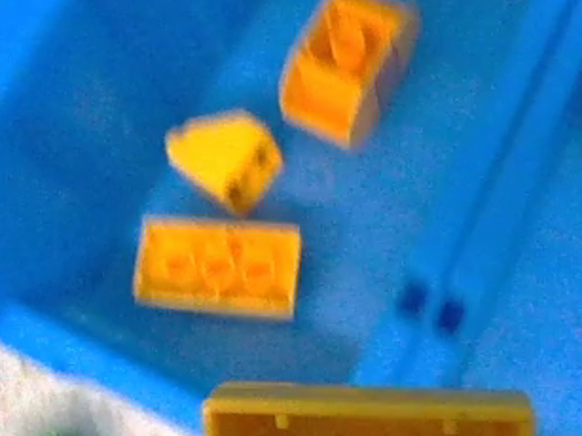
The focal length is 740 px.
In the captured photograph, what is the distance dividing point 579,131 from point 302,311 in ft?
0.455

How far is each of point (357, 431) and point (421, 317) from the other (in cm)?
11.8

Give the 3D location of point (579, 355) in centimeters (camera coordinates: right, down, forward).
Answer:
(11.3, 5.4, 27.9)

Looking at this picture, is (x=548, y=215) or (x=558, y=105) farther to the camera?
(x=548, y=215)

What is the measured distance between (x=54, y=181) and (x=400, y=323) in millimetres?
141

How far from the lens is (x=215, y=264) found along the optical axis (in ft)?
0.965

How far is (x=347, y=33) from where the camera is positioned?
0.960ft

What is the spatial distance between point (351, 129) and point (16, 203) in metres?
0.124

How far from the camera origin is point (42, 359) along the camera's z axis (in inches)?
10.47

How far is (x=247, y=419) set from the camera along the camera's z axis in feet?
0.240

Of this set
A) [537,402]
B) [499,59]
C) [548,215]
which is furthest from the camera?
[499,59]

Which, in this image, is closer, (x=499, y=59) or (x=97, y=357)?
(x=97, y=357)

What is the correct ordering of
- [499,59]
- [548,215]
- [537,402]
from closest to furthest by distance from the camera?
[537,402] → [548,215] → [499,59]

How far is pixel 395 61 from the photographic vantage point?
30.2cm

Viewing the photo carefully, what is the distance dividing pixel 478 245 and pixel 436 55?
159 mm

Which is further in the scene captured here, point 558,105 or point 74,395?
point 74,395

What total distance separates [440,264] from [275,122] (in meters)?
0.157

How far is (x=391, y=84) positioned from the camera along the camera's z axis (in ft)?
1.027

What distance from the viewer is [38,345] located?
0.873 feet

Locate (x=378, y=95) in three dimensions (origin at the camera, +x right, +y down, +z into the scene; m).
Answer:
(0.036, -0.050, 0.305)

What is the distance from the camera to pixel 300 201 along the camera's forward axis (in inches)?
12.57

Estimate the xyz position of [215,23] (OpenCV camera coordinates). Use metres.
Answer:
(-0.031, -0.081, 0.319)

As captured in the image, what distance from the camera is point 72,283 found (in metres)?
0.301
